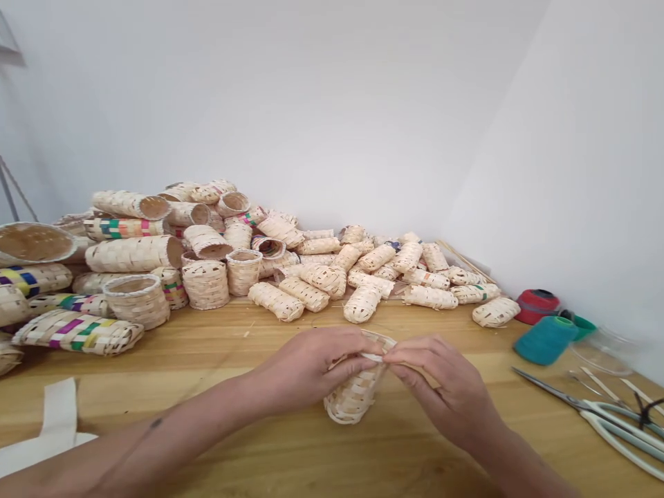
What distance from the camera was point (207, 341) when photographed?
0.34 meters

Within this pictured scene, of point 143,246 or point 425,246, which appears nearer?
point 143,246

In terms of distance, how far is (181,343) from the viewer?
336mm

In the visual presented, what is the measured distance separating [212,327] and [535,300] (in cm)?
63.9

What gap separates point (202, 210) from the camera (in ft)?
1.68

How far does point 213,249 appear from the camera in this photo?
47.8 centimetres

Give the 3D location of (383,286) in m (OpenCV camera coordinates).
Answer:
(0.116, 0.110, 0.480)

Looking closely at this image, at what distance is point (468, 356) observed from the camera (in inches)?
14.19

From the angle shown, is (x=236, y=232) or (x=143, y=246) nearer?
(x=143, y=246)

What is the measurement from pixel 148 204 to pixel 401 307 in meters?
0.60

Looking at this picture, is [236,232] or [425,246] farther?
[425,246]

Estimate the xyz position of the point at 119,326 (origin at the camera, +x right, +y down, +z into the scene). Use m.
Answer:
(-0.285, 0.138, 0.305)

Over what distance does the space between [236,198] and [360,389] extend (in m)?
0.58

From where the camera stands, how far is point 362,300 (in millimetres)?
417

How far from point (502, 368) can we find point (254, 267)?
48.6 cm

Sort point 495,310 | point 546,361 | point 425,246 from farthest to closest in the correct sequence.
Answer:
1. point 425,246
2. point 495,310
3. point 546,361

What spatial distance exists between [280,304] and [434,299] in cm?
32.3

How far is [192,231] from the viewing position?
1.428 ft

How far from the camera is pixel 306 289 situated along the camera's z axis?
0.43m

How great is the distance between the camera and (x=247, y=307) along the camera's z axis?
429mm

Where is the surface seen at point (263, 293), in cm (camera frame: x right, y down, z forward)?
(-12.7, 11.0, 41.5)

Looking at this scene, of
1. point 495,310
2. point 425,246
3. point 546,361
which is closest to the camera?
point 546,361

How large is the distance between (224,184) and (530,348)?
772 millimetres
